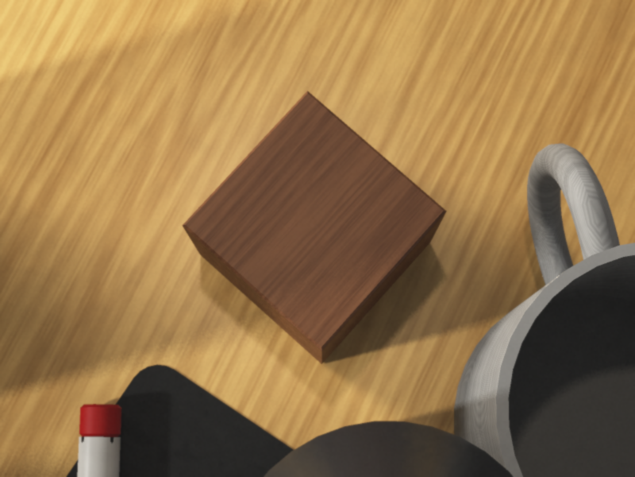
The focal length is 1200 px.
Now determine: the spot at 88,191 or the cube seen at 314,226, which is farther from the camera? The spot at 88,191
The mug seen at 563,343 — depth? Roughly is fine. 38 centimeters
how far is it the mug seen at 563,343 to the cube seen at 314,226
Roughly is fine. 10 centimeters
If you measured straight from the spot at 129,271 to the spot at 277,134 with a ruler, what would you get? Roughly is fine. 8 centimeters
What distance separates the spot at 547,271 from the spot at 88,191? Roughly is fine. 15 centimeters
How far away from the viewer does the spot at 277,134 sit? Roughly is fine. 34 centimeters
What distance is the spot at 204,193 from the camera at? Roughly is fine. 40 centimeters
